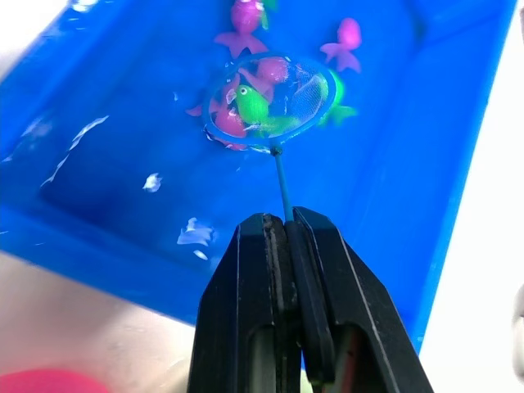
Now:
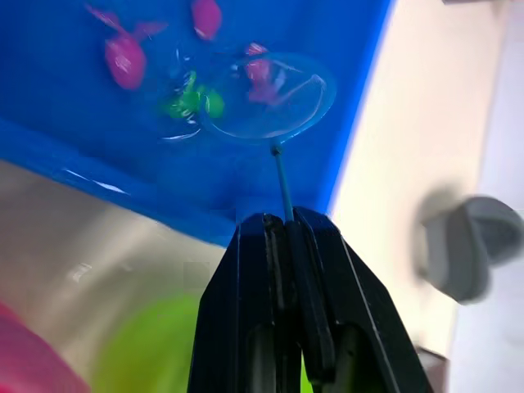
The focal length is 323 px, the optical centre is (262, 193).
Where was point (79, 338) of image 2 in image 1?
out of view
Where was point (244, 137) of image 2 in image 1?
hidden
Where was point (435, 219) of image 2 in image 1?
out of view
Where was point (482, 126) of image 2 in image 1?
out of view
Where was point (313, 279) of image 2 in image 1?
on the gripper
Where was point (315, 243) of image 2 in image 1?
on the gripper
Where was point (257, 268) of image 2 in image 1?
on the gripper
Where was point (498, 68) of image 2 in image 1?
out of view
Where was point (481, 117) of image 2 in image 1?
out of view
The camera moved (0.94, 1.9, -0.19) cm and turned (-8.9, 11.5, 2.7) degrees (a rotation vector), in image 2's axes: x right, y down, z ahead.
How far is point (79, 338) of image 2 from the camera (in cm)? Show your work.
Match in image 1: out of view, so can't triangulate
Depth ≈ 16.3 cm
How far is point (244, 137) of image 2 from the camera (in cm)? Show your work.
Match in image 1: hidden, so can't triangulate
Depth ≈ 17.2 cm
